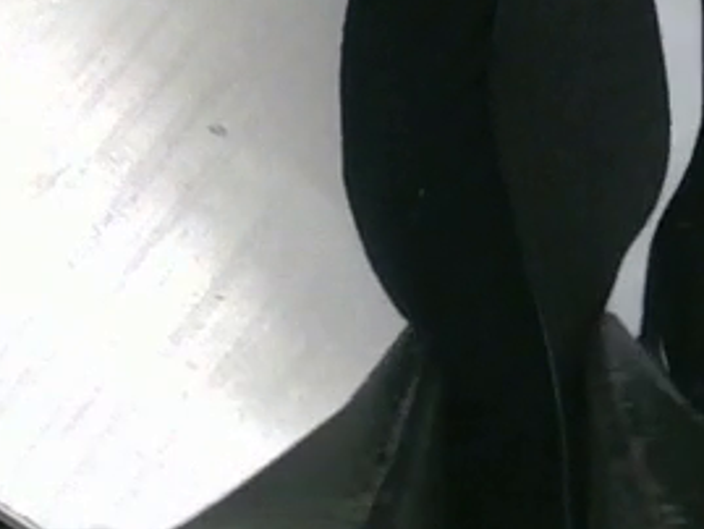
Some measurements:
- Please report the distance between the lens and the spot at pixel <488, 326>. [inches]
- 4.9 inches.
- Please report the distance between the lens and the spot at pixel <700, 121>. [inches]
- 6.0 inches.
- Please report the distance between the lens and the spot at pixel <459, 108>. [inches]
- 4.7 inches.
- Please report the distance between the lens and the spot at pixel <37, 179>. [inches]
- 6.4 inches.
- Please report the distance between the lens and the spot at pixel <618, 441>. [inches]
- 3.8 inches.
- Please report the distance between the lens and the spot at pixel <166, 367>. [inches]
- 6.7 inches.
